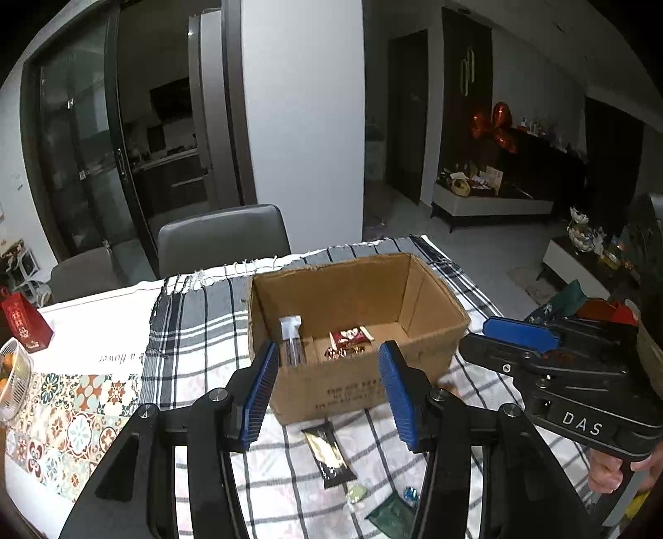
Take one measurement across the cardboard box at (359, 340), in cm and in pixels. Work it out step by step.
Real size ~ 19.8 cm
Opposite edges: (347, 261), (370, 407)
Size in pixels = sqrt((370 - 347)**2 + (407 - 261)**2) = 148 px
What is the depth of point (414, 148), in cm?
249.8
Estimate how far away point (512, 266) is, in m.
1.800
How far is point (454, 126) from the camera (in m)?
1.897
